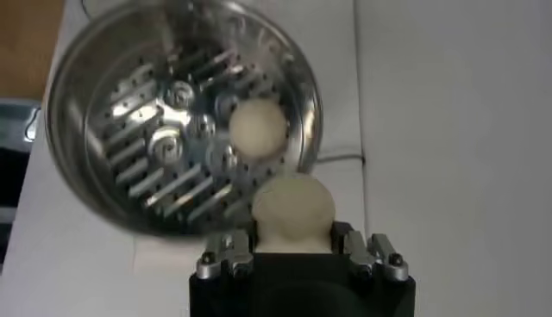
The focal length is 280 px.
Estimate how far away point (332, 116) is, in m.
0.59
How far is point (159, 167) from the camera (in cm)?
36.9
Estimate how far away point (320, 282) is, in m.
0.14
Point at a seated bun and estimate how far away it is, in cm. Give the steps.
Pixel: (256, 129)
Edge pixels: (254, 98), (262, 157)
Apparent size = sqrt((262 - 254)^2 + (157 - 98)^2) = 60 px
Real size: about 7.8 cm
Distance from the camera = focal length * real size / apparent size = 280 * 7.8 / 60 = 36.4 cm
